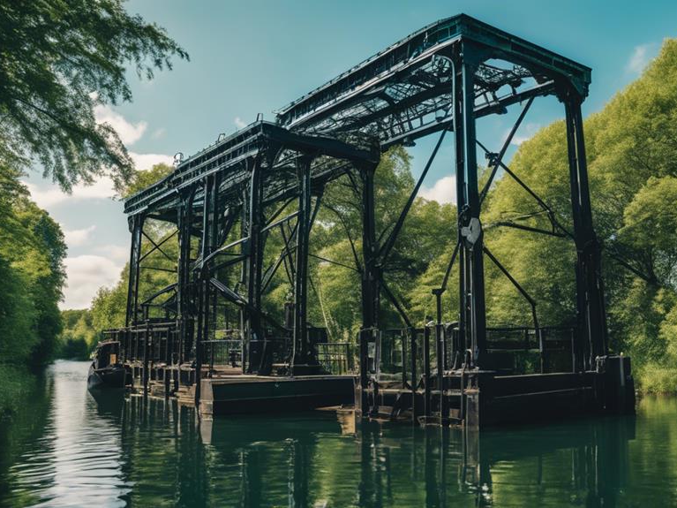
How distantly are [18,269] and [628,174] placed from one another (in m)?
30.7

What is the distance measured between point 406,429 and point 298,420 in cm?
399

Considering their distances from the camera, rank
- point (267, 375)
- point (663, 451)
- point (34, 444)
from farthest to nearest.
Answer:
point (267, 375) → point (34, 444) → point (663, 451)

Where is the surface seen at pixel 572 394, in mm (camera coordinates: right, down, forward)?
(6411, 3847, 17427)

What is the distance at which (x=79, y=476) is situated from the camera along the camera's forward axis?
11249 mm

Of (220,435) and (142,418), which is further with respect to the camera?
(142,418)

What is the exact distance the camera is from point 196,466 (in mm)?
12120

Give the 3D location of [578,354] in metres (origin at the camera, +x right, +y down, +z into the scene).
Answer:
(7.00, 2.93, 18.52)

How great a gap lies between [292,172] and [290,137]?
558cm

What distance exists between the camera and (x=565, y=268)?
3068 centimetres

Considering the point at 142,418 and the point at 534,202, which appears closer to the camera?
the point at 142,418

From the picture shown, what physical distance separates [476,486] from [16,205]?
26.6 meters

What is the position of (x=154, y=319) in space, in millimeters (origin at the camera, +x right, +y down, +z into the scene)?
(-9606, 3409, 34322)

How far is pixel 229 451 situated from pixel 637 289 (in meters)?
23.6

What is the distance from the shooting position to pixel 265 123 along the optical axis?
23.1 m

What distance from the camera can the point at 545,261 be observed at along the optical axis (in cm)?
3101

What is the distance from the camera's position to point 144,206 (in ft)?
119

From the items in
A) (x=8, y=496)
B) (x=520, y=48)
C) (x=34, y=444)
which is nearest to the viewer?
(x=8, y=496)

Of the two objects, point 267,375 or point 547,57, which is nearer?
point 547,57

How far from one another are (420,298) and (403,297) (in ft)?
8.10

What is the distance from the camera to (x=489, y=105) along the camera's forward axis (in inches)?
848

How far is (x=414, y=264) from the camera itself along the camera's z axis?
40837mm

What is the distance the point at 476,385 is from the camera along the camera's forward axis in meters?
15.4
